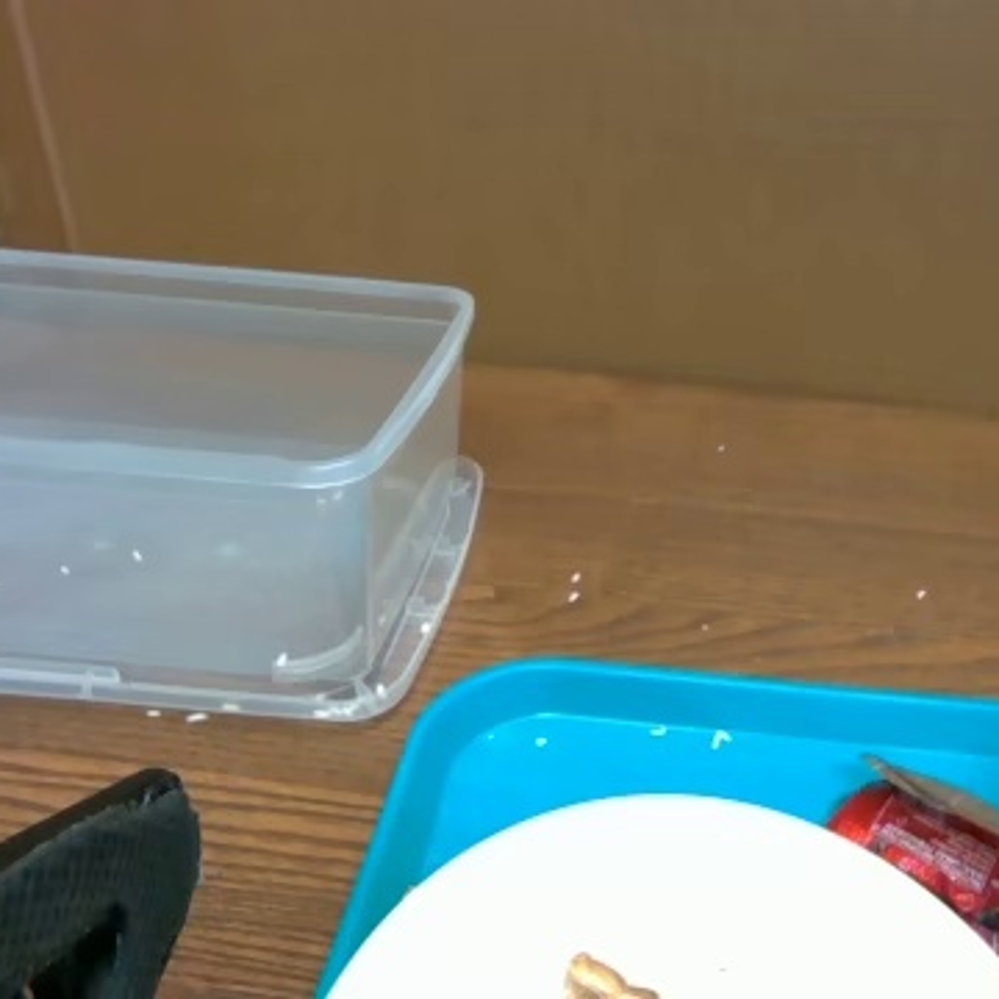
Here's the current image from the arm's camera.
Query: Pick whichever of the tray at (556,733) and the white plate at (703,889) is closer to the fingertips.
Result: Nearer: the white plate
Query: Approach-axis distance from fingertips to the red wrapper at (989,875), please. Answer in cm. No need to be exact.
Result: Something like 12 cm.
Query: how much left or right till im lined up with the red wrapper at (989,875)
Answer in cm. No need to be exact.
Result: For the red wrapper at (989,875): 11 cm right.
Query: up or down, end-effector frame, gripper line to the red wrapper at (989,875), how far
Answer in cm. No need to be exact.
Result: Moving 15 cm down aligns it.
